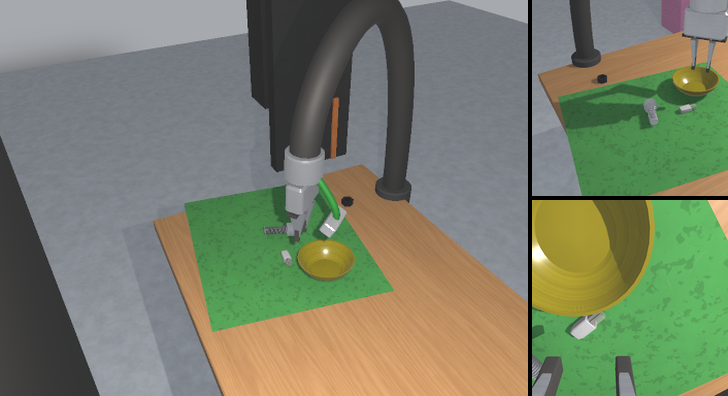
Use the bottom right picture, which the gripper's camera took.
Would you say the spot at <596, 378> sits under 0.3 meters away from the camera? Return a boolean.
True
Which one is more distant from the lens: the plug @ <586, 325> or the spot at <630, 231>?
The plug @ <586, 325>
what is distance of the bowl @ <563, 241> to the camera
0.131 meters
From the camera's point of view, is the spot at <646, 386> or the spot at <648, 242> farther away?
The spot at <646, 386>
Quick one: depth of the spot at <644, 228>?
0.111 meters
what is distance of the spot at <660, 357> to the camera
0.209 meters
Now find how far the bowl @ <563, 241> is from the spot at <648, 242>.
0.072 meters
